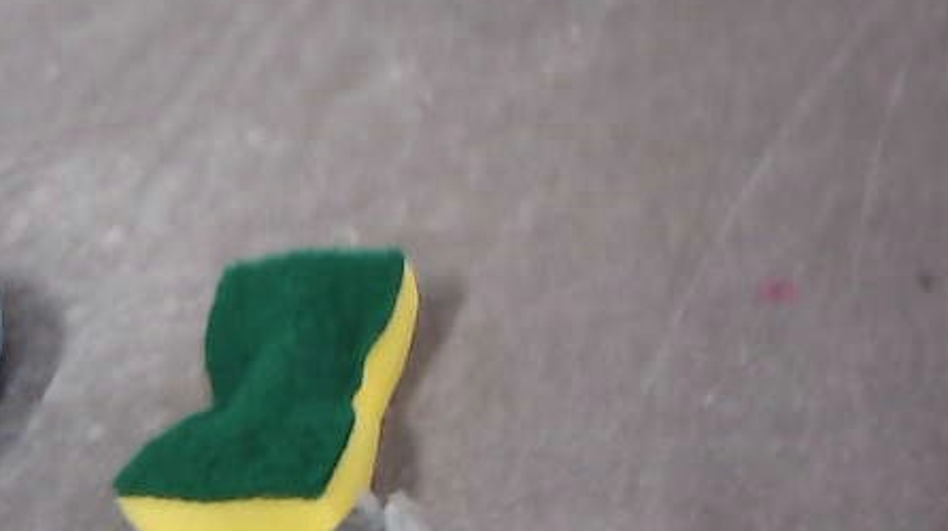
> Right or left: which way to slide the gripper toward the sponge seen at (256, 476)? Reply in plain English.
From the hand's current position, the sponge seen at (256, 476) is to the left.
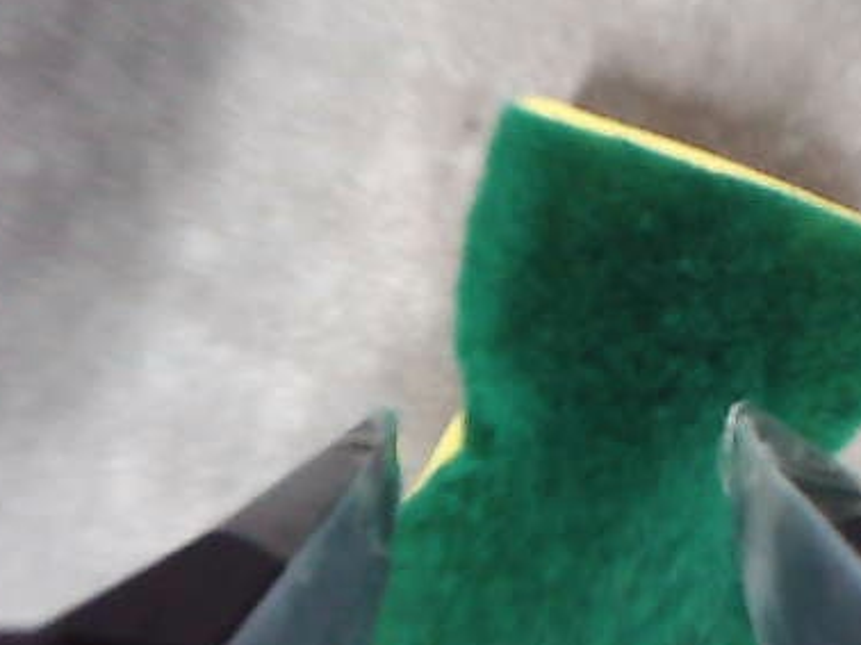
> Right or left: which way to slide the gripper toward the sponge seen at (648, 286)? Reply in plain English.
From the hand's current position, the sponge seen at (648, 286) is to the right.
